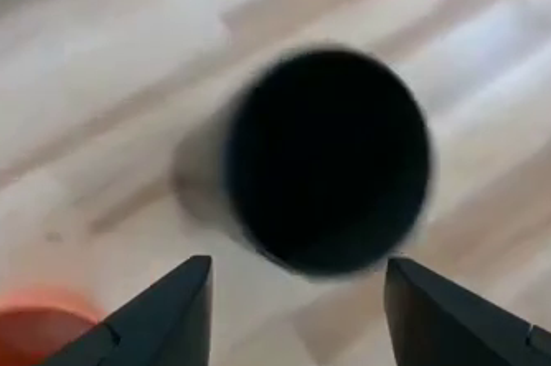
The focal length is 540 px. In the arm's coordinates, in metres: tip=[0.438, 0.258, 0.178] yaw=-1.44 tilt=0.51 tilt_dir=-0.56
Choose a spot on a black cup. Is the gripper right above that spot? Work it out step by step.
Black cup: at (325, 162)
Where the gripper would land: (161, 240)
Error right in the image ≈ 0.061 m
Error up in the image ≈ 0.037 m
Image right, in the arm's axes = (cos(yaw), sin(yaw)) = (cos(-1.44), sin(-1.44)) = (0.130, -0.991)
Image up, in the arm's axes = (-sin(yaw), cos(yaw)) = (0.991, 0.130)
Move = error right · image right + error up · image up = 0.061 · (0.130, -0.991) + 0.037 · (0.991, 0.130) = (0.045, -0.056) m
Target = tip + move = (0.438, 0.258) + (0.045, -0.056) = (0.483, 0.202) m
Distance to move = √(0.045² + (-0.056)²) = 0.072 m
Lined up (within 0.02 m)? 0.072 ≥ 0.02, so no
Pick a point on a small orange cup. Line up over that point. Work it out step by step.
Small orange cup: at (0, 347)
Where the gripper would land: (161, 240)
Error right in the image ≈ -0.067 m
Error up in the image ≈ -0.027 m
Image right, in the arm's axes = (cos(yaw), sin(yaw)) = (cos(-1.44), sin(-1.44)) = (0.130, -0.991)
Image up, in the arm's axes = (-sin(yaw), cos(yaw)) = (0.991, 0.130)
Move = error right · image right + error up · image up = -0.067 · (0.130, -0.991) + (-0.027) · (0.991, 0.130) = (-0.035, 0.063) m
Target = tip + move = (0.438, 0.258) + (-0.035, 0.063) = (0.403, 0.321) m
Distance to move = √((-0.035)² + 0.063²) = 0.072 m
Lined up before the move (within 0.02 m)? 0.072 ≥ 0.02, so no
